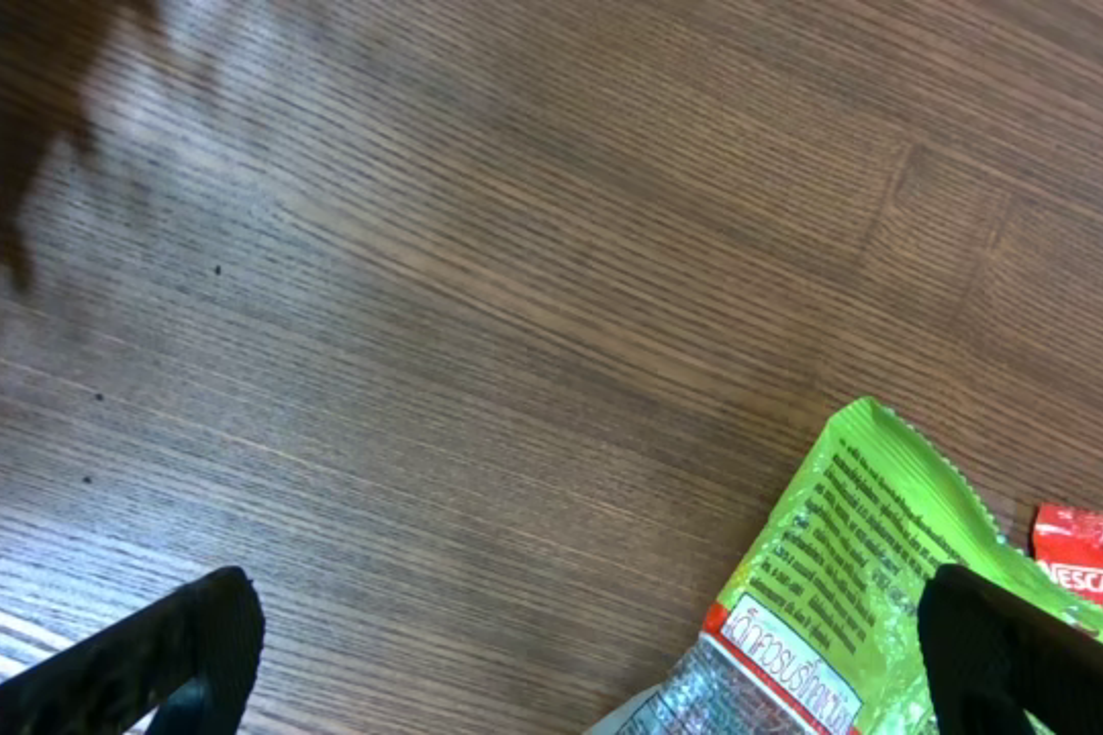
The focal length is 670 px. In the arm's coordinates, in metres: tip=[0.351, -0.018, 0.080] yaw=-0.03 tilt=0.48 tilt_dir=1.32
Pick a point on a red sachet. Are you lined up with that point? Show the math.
Red sachet: pixel (1085, 542)
Spot straight below the gripper: (554, 492)
Offset right in the image: about 0.166 m
Offset up in the image: about -0.017 m
Image right, in the arm's axes = (cos(yaw), sin(yaw)) = (cos(-0.03), sin(-0.03)) = (1.000, -0.030)
Image up, in the arm's axes = (-sin(yaw), cos(yaw)) = (0.030, 1.000)
Move = offset right * image right + offset up * image up = 0.166 * (1.000, -0.030) + (-0.017) * (0.030, 1.000) = (0.165, -0.022) m
Target = tip + move = (0.351, -0.018) + (0.165, -0.022) = (0.516, -0.040) m
Distance to move = sqrt(0.165^2 + (-0.022)^2) = 0.166 m
Lined up (within 0.02 m)? 0.166 >= 0.02, so no
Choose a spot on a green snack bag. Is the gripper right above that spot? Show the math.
Green snack bag: pixel (803, 664)
Spot straight below the gripper: (554, 492)
Offset right in the image: about 0.061 m
Offset up in the image: about -0.039 m
Image right, in the arm's axes = (cos(yaw), sin(yaw)) = (cos(-0.03), sin(-0.03)) = (1.000, -0.030)
Image up, in the arm's axes = (-sin(yaw), cos(yaw)) = (0.030, 1.000)
Move = offset right * image right + offset up * image up = 0.061 * (1.000, -0.030) + (-0.039) * (0.030, 1.000) = (0.060, -0.041) m
Target = tip + move = (0.351, -0.018) + (0.060, -0.041) = (0.411, -0.059) m
Distance to move = sqrt(0.060^2 + (-0.041)^2) = 0.073 m
Lined up (within 0.02 m)? 0.073 >= 0.02, so no
